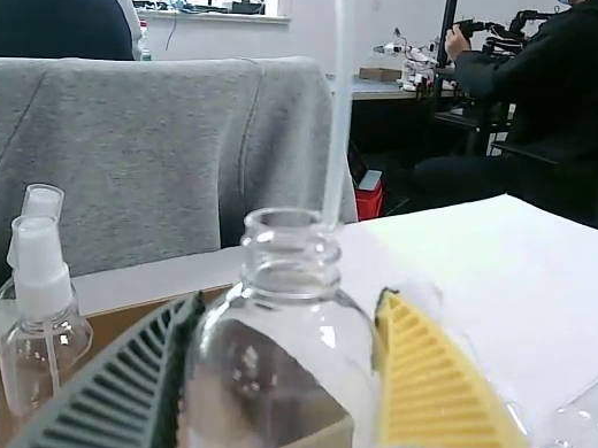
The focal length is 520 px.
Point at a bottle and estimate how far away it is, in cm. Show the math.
Pixel: (284, 361)
Endpoints: (193, 341), (378, 341)
Apparent size = 378 - 193 = 185 px
Physical size ≈ 3.8 cm
Depth = focal length · physical size / apparent size = 520 · 3.8 / 185 = 10.7 cm
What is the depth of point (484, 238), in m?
0.617
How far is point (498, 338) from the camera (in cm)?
41.7
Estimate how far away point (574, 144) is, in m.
1.667
